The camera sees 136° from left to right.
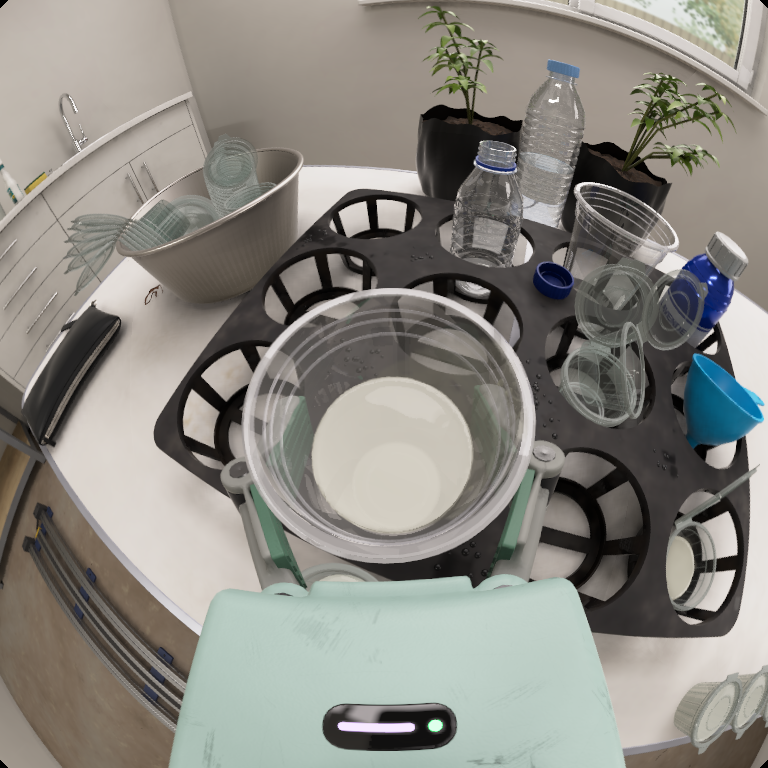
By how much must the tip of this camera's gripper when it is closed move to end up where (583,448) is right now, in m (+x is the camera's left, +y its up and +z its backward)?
(-0.108, -0.018, -0.018)

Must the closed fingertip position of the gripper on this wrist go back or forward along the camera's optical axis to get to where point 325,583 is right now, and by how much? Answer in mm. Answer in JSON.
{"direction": "back", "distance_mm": 80}

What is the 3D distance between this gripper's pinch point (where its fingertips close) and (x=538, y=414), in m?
0.087

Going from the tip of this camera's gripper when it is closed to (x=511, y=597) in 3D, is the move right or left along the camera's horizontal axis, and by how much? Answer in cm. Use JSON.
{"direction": "right", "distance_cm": 1.9}

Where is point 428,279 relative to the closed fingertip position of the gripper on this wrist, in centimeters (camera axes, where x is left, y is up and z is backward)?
(-3.0, 9.4, -9.3)

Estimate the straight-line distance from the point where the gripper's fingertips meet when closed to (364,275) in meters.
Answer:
0.164

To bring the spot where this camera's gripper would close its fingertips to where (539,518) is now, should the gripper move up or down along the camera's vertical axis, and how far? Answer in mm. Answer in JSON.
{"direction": "down", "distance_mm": 22}

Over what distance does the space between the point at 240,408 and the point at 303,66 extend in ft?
6.149

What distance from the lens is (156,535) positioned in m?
0.181

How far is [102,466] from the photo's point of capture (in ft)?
0.688

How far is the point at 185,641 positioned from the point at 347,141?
2.292m

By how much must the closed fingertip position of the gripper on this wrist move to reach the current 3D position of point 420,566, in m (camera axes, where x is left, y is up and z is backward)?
(-0.014, -0.065, 0.005)

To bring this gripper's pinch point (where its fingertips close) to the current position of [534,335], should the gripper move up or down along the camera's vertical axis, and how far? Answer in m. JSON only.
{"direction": "up", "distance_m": 0.049}

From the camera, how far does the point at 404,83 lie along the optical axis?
3.425 feet

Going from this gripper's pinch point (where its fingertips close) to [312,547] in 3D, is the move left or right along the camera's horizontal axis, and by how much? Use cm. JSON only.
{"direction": "left", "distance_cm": 4.7}

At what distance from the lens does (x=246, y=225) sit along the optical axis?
228 mm

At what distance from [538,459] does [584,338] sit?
0.693ft

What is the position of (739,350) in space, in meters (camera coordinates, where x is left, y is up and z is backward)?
(-0.451, 0.043, -0.229)

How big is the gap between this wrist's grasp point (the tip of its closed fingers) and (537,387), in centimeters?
9.4

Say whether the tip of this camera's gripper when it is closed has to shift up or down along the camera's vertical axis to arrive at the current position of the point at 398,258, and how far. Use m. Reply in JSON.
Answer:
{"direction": "up", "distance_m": 0.114}
